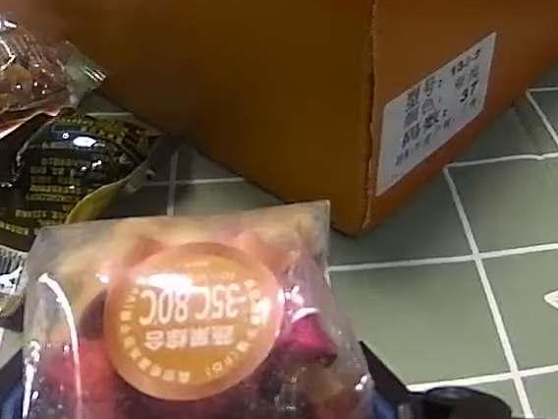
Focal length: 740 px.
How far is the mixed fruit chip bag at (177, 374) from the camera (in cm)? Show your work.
Real span ≈ 5.7 cm
Edge pixels: (26, 374), (367, 374)
Span in pixels = 367 - 26 = 341 px
Depth = focal length × real span / span in pixels = 740 × 5.7 / 341 = 12.4 cm
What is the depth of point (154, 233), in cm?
13.8
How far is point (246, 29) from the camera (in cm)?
22.4
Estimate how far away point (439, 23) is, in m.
0.211
